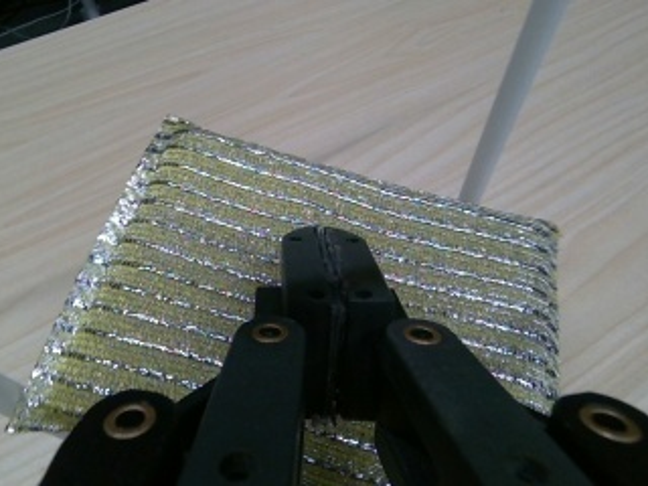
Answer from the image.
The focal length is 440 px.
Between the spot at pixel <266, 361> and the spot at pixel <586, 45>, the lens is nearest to the spot at pixel <266, 361>.
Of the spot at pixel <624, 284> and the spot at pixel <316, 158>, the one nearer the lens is the spot at pixel <624, 284>.
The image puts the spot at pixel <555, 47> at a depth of 296 mm.
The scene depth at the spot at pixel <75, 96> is 271 mm.
